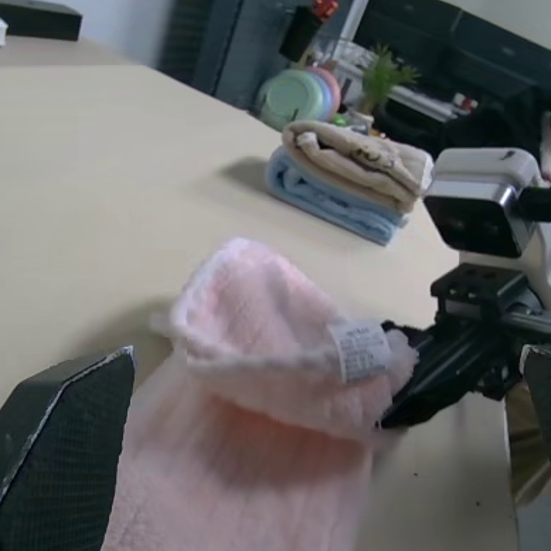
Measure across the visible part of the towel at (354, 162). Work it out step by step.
Actual size ≈ 6.2 cm
Endpoints: (344, 188), (365, 136)
Size in the image = √((365 − 344)² + (188 − 136)²) = 56 px
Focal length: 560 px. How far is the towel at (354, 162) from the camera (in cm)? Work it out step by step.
Distance = focal length × actual size ÷ size in the image = 560 × 6.2 ÷ 56 = 62.0 cm
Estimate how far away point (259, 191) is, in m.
0.59
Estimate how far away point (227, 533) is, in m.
0.21
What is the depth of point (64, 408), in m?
0.07
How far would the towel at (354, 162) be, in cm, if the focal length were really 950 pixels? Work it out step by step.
Distance = focal length × actual size ÷ size in the image = 950 × 6.2 ÷ 56 = 105.2 cm
